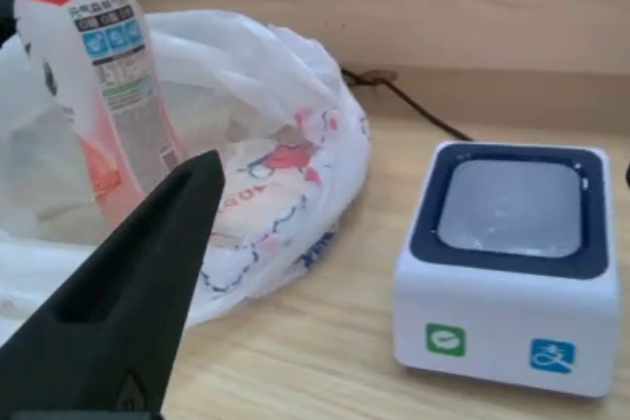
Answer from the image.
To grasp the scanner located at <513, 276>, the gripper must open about 8.9 centimeters.
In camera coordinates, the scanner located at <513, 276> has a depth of 21.4 centimeters.
